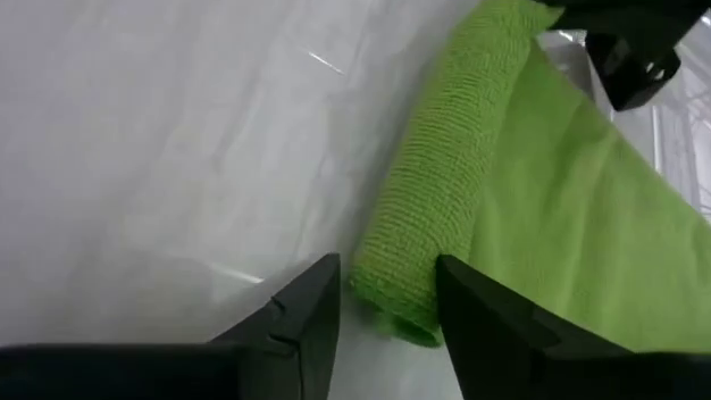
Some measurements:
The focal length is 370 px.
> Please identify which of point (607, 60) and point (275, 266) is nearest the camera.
point (275, 266)
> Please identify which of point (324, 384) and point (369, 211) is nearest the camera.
point (324, 384)
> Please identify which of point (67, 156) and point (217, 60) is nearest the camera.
point (67, 156)
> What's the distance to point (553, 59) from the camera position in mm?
217
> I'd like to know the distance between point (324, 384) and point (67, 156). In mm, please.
82
